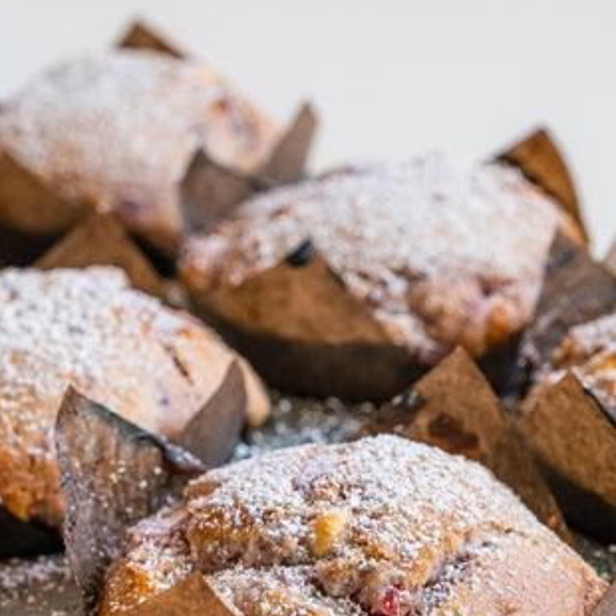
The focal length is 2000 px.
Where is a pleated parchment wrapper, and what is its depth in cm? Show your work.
Position in the image: (318, 301)
Edge pixels: (207, 320), (585, 237)
Size in pixels = √((585 - 207)² + (320 - 237)²) = 387 px
Real size ≈ 7.4 cm
Distance = focal length · real size / size in pixels = 2000 · 7.4 / 387 = 38.2 cm
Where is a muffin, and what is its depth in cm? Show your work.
Position in the image: (340, 591)
Edge pixels: (98, 615), (587, 567)
Size in pixels = √((587 - 98)² + (615 - 567)²) = 491 px
Real size ≈ 7.2 cm
Distance = focal length · real size / size in pixels = 2000 · 7.2 / 491 = 29.3 cm
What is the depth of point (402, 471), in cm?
30.4
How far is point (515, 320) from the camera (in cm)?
38.2
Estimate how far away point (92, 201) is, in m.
0.446
